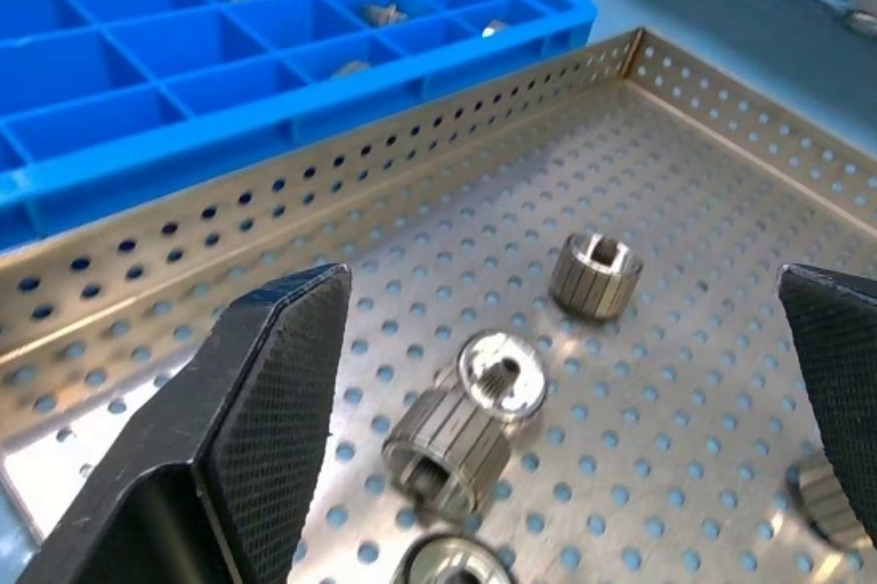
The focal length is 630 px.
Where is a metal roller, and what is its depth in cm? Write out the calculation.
Position in the image: (595, 275)
Edge pixels: (581, 314), (609, 238)
Size in the image = √((609 - 581)² + (314 - 238)²) = 81 px
Actual size ≈ 3.7 cm
Depth = focal length × actual size / size in the image = 630 × 3.7 / 81 = 28.8 cm
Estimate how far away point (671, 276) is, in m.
0.32
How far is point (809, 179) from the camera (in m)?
0.40
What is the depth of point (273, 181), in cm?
24.9
